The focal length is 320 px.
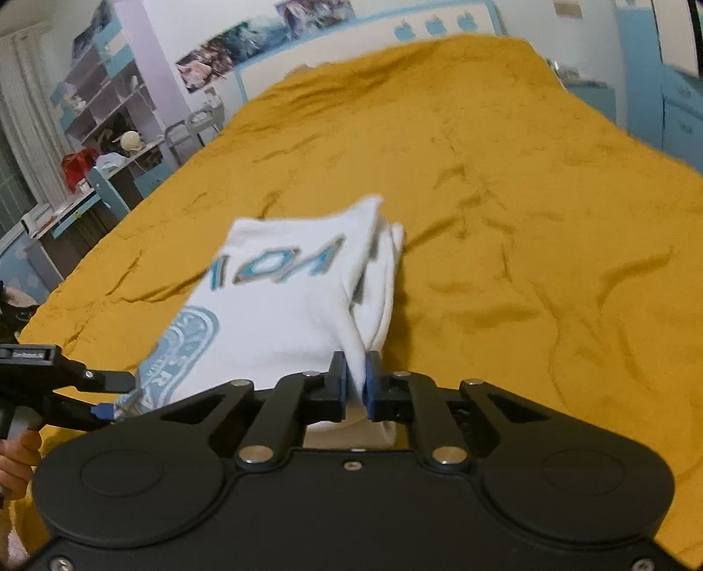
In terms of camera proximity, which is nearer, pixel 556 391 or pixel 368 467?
pixel 368 467

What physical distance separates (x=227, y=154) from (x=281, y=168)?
53.0 centimetres

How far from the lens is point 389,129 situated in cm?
70.2

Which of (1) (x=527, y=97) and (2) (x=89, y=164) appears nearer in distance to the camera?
(1) (x=527, y=97)

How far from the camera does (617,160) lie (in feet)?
1.044

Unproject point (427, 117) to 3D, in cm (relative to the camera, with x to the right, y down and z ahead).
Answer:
(18.4, -40.0, 70.0)

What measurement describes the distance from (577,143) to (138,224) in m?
1.063

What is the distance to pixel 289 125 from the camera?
3.902ft

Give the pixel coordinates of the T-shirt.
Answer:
(281,308)

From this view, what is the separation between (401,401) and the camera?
91 mm

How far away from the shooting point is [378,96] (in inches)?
44.46

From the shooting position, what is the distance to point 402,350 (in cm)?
21.2

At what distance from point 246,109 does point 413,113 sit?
971 millimetres

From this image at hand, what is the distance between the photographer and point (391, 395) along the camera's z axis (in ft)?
0.309

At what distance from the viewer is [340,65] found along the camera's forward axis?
1.237 m

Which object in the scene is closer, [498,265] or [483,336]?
[483,336]

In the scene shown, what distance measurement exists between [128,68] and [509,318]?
227.4 centimetres

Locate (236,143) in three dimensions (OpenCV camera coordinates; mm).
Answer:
(-472, -576, 1196)
